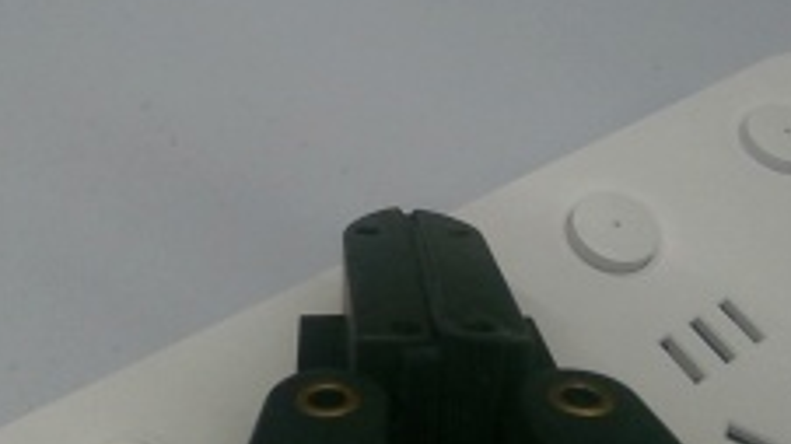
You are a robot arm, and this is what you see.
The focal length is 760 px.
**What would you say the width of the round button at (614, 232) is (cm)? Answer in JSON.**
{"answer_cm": 1.5}

